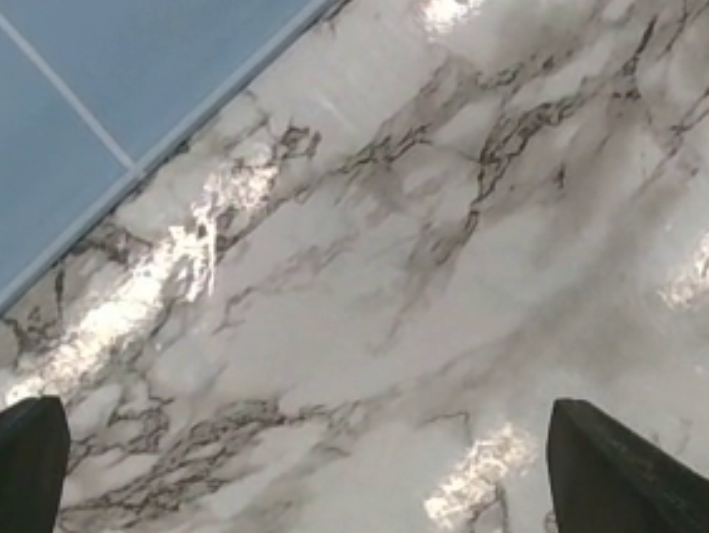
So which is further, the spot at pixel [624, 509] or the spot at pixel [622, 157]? the spot at pixel [622, 157]
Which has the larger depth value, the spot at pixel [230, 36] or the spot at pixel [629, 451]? the spot at pixel [230, 36]
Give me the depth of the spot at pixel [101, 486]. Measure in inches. 12.8 inches
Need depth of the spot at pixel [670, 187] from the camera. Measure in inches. 12.7 inches
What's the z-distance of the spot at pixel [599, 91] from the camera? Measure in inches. 12.6 inches
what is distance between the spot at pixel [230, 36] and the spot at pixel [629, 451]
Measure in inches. 8.8 inches
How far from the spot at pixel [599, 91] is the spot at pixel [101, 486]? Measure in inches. 8.2 inches
